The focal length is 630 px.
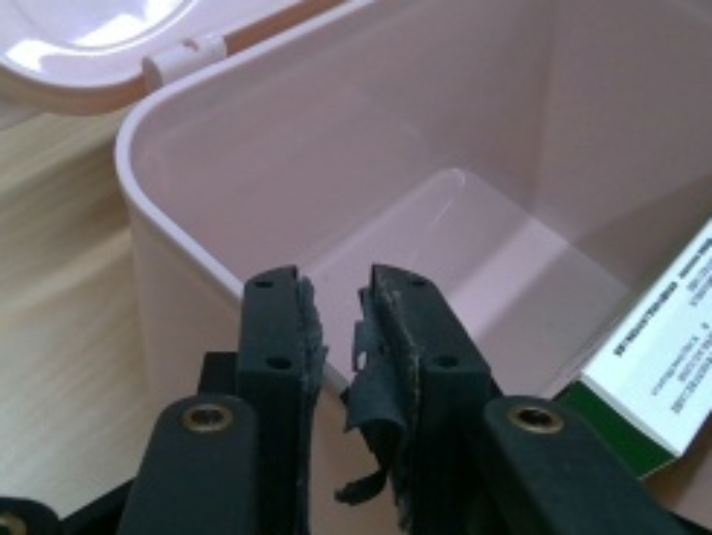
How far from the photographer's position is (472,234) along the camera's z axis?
31.2 centimetres

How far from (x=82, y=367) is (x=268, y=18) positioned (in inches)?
5.62

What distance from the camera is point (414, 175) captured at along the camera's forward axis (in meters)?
0.30

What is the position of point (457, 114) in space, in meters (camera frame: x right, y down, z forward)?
(0.043, -0.067, 0.285)

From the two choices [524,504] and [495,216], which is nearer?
[524,504]

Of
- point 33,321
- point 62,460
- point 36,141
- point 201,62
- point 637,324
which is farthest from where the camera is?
point 36,141

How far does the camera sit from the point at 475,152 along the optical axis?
32.3cm

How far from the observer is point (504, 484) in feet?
0.22

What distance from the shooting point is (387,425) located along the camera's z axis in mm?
82

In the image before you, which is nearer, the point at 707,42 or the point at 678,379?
the point at 678,379

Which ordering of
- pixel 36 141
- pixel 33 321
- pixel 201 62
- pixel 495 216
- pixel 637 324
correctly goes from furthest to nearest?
pixel 495 216
pixel 36 141
pixel 33 321
pixel 637 324
pixel 201 62

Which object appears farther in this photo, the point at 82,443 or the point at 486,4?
the point at 486,4

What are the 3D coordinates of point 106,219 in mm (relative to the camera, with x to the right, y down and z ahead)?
(-111, -21, 268)

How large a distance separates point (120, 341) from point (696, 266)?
0.20m

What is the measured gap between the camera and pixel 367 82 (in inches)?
8.14

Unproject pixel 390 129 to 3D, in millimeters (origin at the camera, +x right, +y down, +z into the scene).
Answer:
(12, -52, 244)

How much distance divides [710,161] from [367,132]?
0.13 meters

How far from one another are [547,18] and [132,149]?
0.20 m

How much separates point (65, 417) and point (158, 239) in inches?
5.33

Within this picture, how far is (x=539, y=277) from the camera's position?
304 millimetres

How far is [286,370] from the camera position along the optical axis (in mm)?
77

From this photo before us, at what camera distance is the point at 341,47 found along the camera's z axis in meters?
0.18

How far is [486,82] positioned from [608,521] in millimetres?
243
